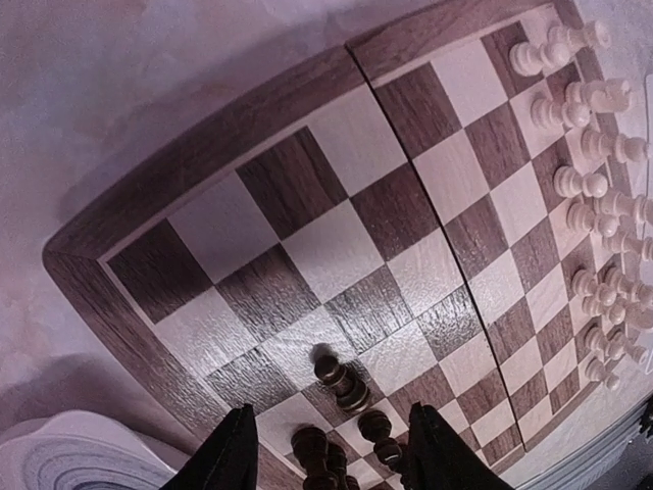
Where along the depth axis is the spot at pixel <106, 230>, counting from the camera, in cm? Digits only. 11.5
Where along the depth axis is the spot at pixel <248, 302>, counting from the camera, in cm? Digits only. 13.4
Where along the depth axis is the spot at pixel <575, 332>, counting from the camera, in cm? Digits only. 18.8
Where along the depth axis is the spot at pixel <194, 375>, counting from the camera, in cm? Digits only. 13.7
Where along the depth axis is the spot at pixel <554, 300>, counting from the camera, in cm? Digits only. 17.4
